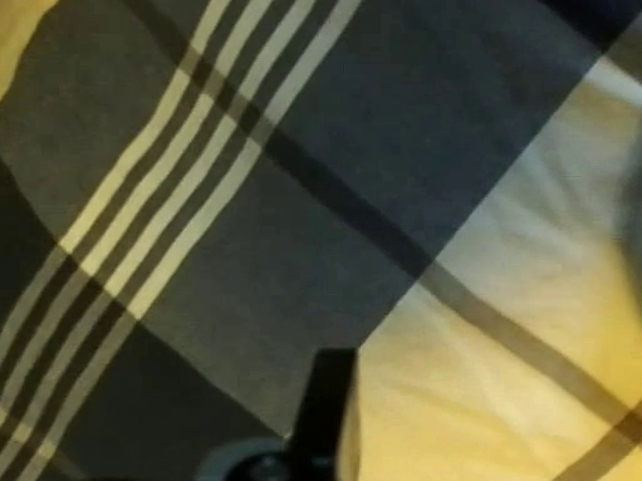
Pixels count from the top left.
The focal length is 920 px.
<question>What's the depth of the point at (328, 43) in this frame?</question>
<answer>~0.264 m</answer>
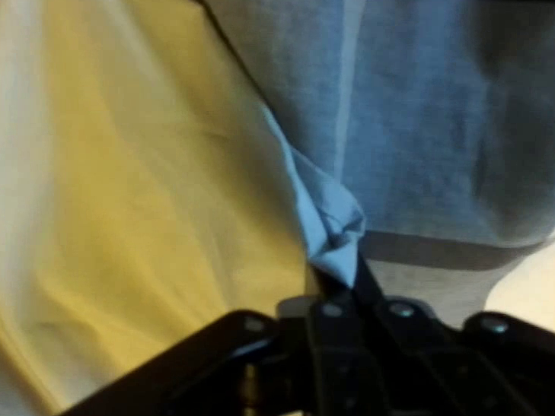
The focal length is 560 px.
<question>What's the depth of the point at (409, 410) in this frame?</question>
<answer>~0.100 m</answer>
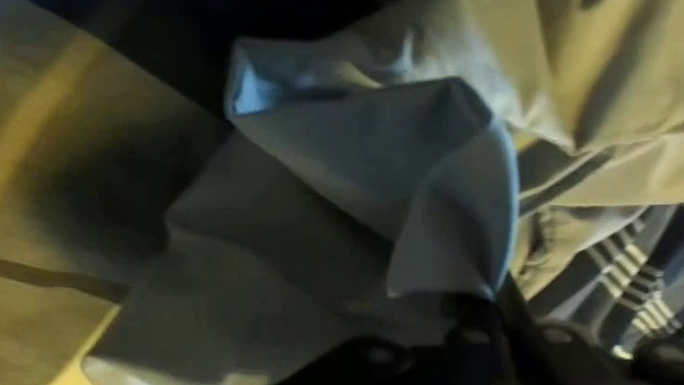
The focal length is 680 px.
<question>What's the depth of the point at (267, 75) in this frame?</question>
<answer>~0.179 m</answer>
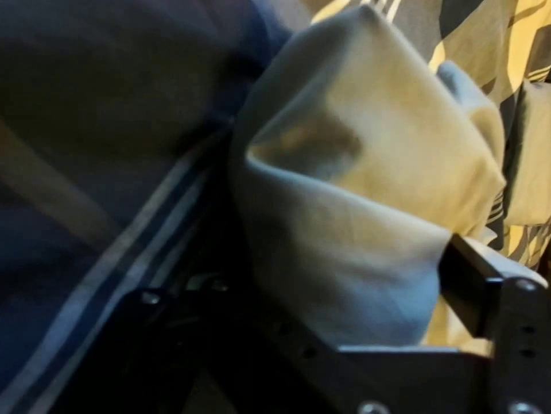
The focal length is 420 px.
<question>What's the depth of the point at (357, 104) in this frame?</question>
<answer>~0.109 m</answer>
